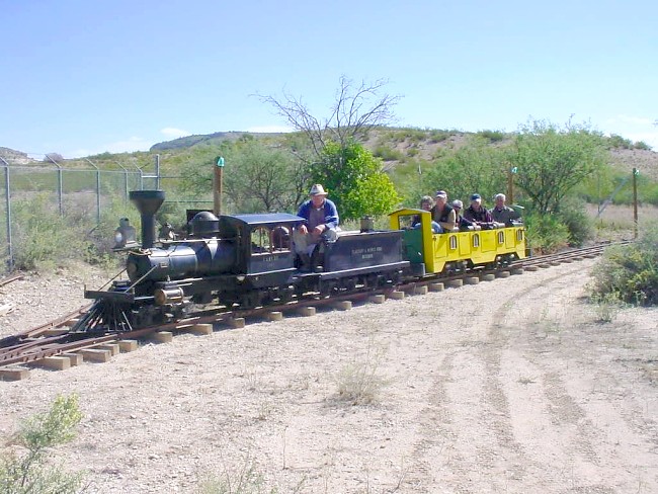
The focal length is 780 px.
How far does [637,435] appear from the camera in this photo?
705 cm

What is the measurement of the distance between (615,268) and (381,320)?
4.94 m

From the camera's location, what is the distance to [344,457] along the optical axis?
22.1ft

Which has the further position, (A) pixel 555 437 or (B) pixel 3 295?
(B) pixel 3 295

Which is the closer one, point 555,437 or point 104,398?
point 555,437

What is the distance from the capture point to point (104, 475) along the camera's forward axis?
6406 mm

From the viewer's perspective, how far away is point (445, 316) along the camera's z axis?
14234mm

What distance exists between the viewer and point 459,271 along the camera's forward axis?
19781 millimetres

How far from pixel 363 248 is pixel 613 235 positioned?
72.2ft

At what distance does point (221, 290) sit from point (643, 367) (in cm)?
713

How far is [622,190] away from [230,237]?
43082 millimetres

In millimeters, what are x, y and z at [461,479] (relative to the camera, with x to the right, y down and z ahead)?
(1044, 1836, 6191)

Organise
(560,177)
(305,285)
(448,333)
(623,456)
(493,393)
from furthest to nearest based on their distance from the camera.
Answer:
1. (560,177)
2. (305,285)
3. (448,333)
4. (493,393)
5. (623,456)

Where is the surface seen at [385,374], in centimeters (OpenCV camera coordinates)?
(69, 157, 966)

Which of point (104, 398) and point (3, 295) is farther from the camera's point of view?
point (3, 295)

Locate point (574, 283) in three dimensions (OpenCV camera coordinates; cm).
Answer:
(584, 88, 1864)

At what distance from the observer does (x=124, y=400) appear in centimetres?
859

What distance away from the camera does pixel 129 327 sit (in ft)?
39.3

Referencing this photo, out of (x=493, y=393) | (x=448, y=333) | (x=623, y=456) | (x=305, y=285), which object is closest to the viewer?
(x=623, y=456)

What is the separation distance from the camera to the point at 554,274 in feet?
69.1

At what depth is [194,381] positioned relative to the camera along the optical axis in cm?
953

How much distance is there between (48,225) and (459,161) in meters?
18.9

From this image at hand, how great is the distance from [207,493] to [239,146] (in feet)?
123
